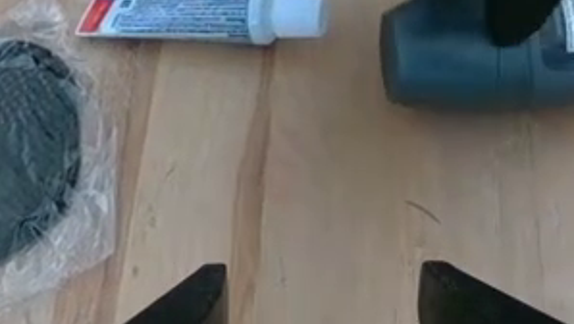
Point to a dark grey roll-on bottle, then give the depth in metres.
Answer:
[547, 39], 0.201 metres

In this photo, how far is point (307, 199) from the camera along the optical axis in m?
0.221

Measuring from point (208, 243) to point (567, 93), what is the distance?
0.132 metres

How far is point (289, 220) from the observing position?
21.8 cm

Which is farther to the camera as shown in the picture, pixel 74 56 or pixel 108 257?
pixel 74 56

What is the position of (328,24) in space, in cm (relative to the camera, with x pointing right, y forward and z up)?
(1.6, 25.4, 5.5)

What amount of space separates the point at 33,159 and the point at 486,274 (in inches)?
6.50

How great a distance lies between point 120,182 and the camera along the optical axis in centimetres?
23.0

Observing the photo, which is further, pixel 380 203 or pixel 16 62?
pixel 16 62

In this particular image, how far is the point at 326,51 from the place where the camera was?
248 millimetres

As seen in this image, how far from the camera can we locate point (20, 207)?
0.222 metres

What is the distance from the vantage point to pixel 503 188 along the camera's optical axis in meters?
0.217

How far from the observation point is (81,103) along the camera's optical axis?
24.1 cm

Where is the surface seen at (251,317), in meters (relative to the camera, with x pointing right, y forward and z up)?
(-0.012, 0.205, -0.051)

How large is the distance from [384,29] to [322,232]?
0.071m

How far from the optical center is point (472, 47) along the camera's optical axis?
0.201 m

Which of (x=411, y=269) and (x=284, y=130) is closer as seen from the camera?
(x=411, y=269)

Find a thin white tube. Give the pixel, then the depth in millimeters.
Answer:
(201, 12), 242 millimeters

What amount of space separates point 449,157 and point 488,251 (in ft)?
0.119
